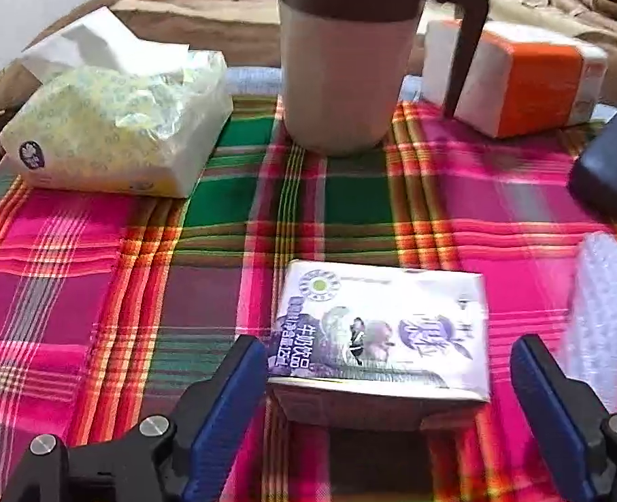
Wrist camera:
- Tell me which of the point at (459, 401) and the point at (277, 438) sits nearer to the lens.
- The point at (459, 401) is the nearer one.
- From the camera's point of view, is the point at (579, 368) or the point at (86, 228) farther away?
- That's the point at (86, 228).
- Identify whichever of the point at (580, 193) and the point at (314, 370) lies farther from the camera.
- The farther one is the point at (580, 193).
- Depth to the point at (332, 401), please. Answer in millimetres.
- It's about 123 millimetres away.
